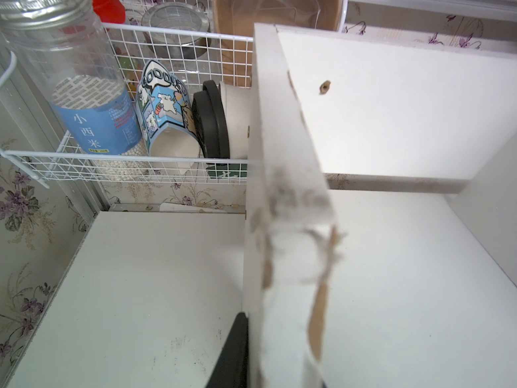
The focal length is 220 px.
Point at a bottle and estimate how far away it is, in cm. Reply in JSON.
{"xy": [54, 35], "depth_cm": 14.2}
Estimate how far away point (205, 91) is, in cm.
22.3
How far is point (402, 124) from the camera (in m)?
0.141
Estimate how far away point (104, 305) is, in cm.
34.8
